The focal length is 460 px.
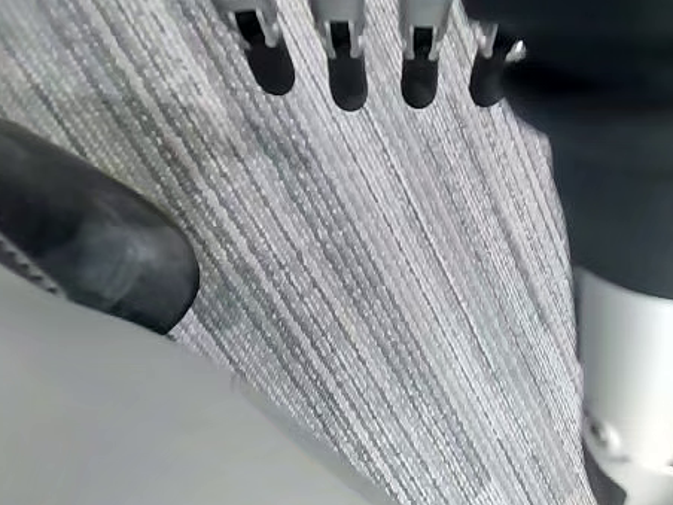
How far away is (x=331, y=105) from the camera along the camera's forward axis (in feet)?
0.914

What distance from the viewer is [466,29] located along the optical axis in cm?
32.9

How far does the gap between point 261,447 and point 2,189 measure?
12.9 centimetres

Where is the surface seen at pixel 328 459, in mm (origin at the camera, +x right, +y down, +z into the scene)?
(-1, 40, 92)

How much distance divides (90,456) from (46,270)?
0.126 m

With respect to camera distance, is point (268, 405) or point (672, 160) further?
point (268, 405)

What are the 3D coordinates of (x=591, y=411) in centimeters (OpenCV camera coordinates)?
(4.4, 2.8, 7.6)

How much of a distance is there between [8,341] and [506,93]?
0.084m

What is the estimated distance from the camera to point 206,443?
0.261ft

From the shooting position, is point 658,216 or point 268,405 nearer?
point 658,216

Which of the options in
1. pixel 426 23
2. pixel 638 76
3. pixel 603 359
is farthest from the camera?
pixel 426 23

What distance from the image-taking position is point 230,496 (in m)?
0.072

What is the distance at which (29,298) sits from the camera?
0.097 m

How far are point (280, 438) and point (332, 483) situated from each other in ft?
0.042

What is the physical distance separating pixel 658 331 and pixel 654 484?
0.033 meters

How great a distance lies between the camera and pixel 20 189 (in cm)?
16.5

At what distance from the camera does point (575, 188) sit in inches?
2.36

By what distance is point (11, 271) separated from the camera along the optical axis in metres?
0.117

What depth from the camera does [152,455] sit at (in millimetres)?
72

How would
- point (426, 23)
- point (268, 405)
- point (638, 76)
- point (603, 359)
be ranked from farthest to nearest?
point (426, 23)
point (268, 405)
point (603, 359)
point (638, 76)

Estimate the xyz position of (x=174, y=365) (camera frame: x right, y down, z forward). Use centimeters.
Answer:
(-3.0, 2.2, 9.4)

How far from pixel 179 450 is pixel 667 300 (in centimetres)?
7.4

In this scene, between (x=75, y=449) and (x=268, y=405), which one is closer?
(x=75, y=449)
